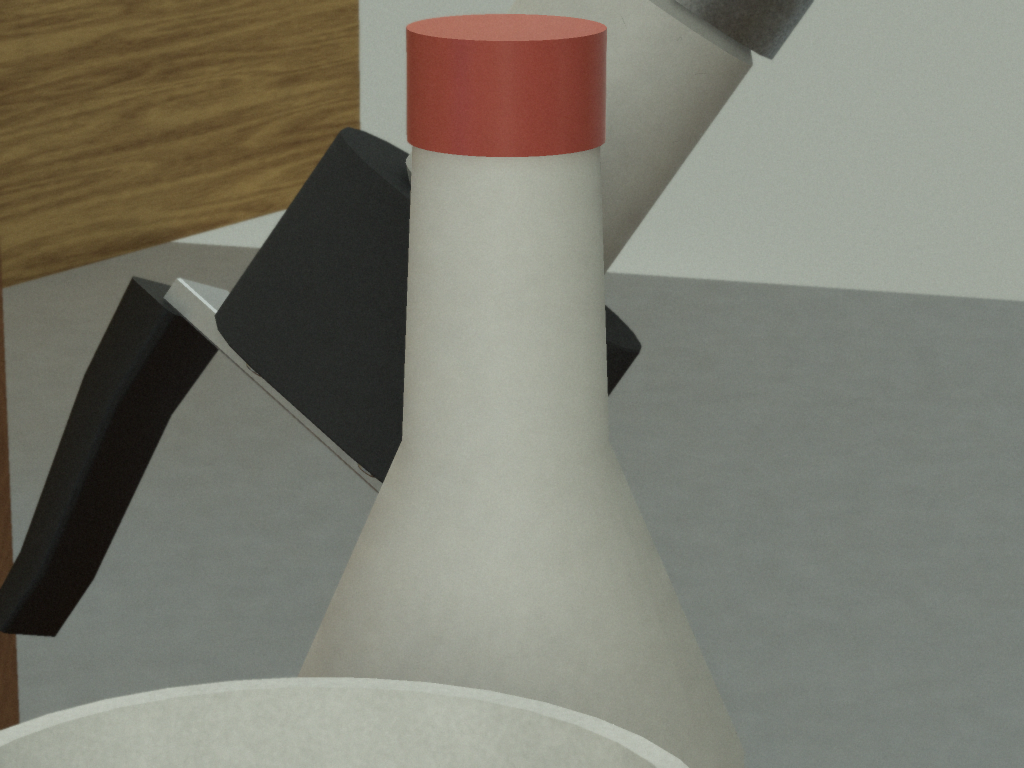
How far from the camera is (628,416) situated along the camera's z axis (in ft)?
13.432

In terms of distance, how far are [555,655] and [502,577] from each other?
0.55 inches

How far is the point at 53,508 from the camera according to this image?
0.648 m

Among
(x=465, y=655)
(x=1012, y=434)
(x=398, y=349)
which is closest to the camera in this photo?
(x=465, y=655)

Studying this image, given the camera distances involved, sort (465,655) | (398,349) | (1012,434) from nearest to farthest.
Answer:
(465,655), (398,349), (1012,434)

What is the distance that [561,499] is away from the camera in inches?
17.98

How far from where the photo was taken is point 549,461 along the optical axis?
0.457 m

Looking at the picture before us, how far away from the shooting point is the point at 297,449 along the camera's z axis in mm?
3930

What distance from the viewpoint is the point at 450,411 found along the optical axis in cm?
45.6

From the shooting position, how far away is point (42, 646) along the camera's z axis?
125.46 inches

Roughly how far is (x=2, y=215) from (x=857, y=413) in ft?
4.886

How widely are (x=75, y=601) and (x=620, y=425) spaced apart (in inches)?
133.58

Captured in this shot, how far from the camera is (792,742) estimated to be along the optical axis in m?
2.924

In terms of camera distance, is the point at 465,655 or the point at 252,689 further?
the point at 465,655

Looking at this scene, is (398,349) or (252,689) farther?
(398,349)

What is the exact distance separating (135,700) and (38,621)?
0.347m

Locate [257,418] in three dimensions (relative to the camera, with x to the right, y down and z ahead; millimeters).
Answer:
(-341, 46, 4079)

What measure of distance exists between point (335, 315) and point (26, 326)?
4049 millimetres

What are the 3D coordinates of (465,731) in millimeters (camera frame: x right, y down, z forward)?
(-5, 36, 319)

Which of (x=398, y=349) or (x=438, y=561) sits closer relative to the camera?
(x=438, y=561)

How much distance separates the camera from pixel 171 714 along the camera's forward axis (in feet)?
1.045

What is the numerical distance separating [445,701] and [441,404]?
0.141 metres

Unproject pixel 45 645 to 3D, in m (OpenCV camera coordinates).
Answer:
(-0.488, 0.274, 3.190)
